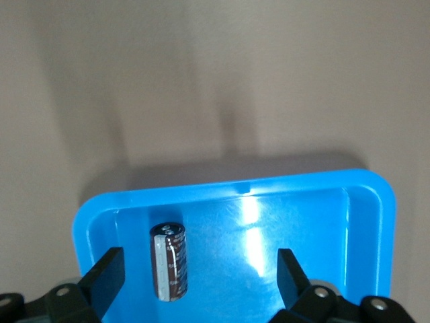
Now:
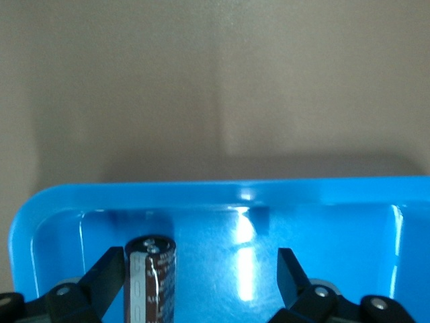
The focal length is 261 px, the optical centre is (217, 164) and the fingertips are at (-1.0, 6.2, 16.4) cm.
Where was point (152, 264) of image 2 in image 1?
[170, 242]
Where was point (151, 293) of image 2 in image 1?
[170, 261]
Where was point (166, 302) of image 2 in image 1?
[181, 267]
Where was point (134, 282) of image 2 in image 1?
[158, 255]
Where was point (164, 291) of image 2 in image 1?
[179, 259]
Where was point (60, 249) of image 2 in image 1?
[104, 236]
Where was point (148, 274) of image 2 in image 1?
[167, 249]
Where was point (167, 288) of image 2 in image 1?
[181, 258]
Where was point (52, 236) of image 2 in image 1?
[99, 228]
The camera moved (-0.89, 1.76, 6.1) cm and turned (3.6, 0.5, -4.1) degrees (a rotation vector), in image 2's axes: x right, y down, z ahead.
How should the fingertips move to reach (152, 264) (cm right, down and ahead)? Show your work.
In image 1: (170, 242)
Lens distortion: small
Corrected for the turn = (170, 242) rotated by (-3.6, -0.5, 4.1) degrees = (160, 257)
Parallax in x = 160 - 152 = 8 px, too small to triangulate
Depth by eye ≈ 14.6 cm
Right of the camera = (x - centre x) · depth / focal length = (152 - 217) · 14.6 / 261 = -3.6 cm
Down from the camera = (y - centre y) · depth / focal length = (264 - 164) · 14.6 / 261 = 5.6 cm
From the fingertips = (right, down, depth) - fingertips = (-3.6, 5.6, 14.6) - (-1.0, 6.2, 16.4) = (-2.6, -0.6, -1.8) cm
Between the fingers? maybe
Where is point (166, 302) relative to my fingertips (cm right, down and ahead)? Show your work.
In image 1: (181, 267)
Lens distortion: small
Corrected for the turn = (181, 267) rotated by (-3.6, -0.5, 4.1) degrees = (170, 284)
Parallax in y = 284 - 302 = -18 px
Pixels from centre = 284 - 164 = 120 px
Depth = (focal length · move down - pixels from centre · move ahead) / parallax = (261 · 1.76 - 120 · 6.1) / (-18) = (459.36 - 732) / (-18) = -272.64 / (-18) = 15.1 cm
Right of the camera = (x - centre x) · depth / focal length = (166 - 217) · 15.1 / 261 = -3.0 cm
Down from the camera = (y - centre y) · depth / focal length = (302 - 164) · 15.1 / 261 = 8.0 cm
From the fingertips = (right, down, depth) - fingertips = (-3.0, 8.0, 15.1) - (-1.0, 6.2, 16.4) = (-2.0, 1.8, -1.3) cm
Between the fingers? maybe
